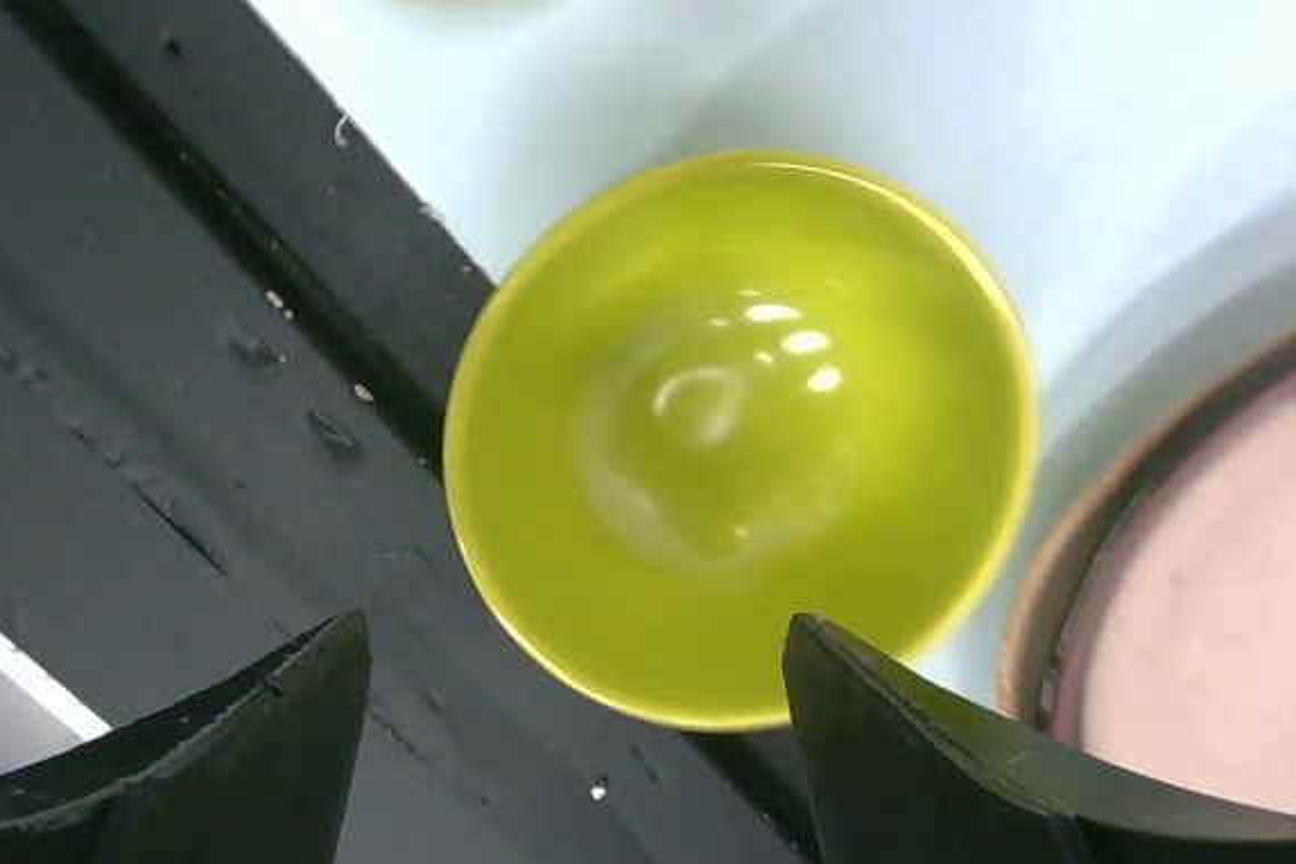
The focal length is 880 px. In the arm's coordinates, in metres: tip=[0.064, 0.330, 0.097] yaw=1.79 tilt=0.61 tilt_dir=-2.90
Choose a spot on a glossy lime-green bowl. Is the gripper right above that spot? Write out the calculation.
Glossy lime-green bowl: pixel (745, 390)
Going straight down, the gripper lands at: (572, 545)
Error right in the picture ~ 0.039 m
Error up in the picture ~ 0.029 m
Picture right, in the arm's axes = (cos(yaw), sin(yaw)) = (cos(1.79), sin(1.79)) = (-0.217, 0.976)
Picture up, in the arm's axes = (-sin(yaw), cos(yaw)) = (-0.976, -0.217)
Move = error right * picture right + error up * picture up = 0.039 * (-0.217, 0.976) + 0.029 * (-0.976, -0.217) = (-0.037, 0.032) m
Target = tip + move = (0.064, 0.330) + (-0.037, 0.032) = (0.027, 0.362) m
Length of the move = sqrt((-0.037)**2 + 0.032**2) = 0.049 m
Lined up (within 0.02 m)? 0.049 >= 0.02, so no
